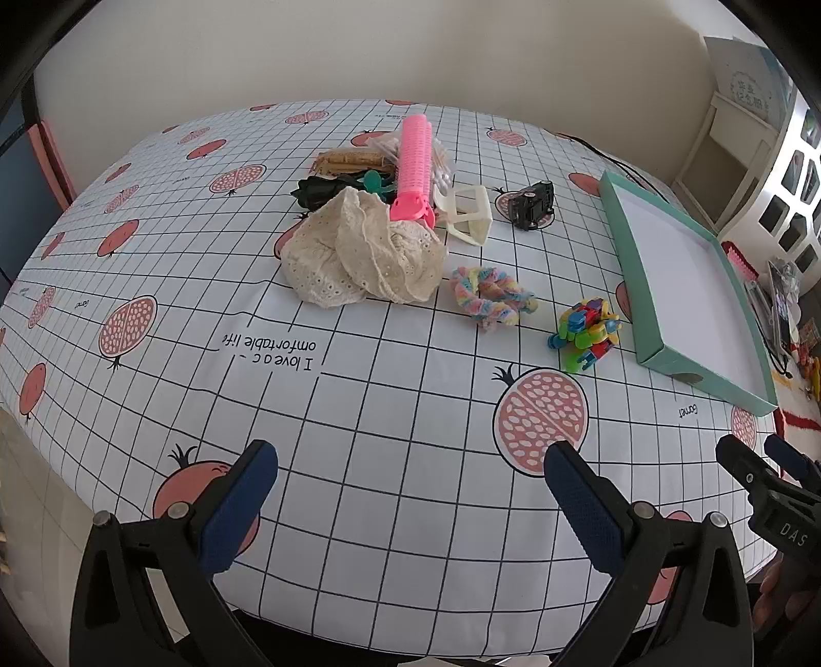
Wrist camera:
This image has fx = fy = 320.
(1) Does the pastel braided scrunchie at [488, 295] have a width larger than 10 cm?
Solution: No
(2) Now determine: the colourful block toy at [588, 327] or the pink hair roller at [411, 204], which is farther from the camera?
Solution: The pink hair roller
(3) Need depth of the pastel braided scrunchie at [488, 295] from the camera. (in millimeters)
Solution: ~188 mm
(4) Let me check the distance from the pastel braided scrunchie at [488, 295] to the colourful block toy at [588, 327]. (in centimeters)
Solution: ~6.6 cm
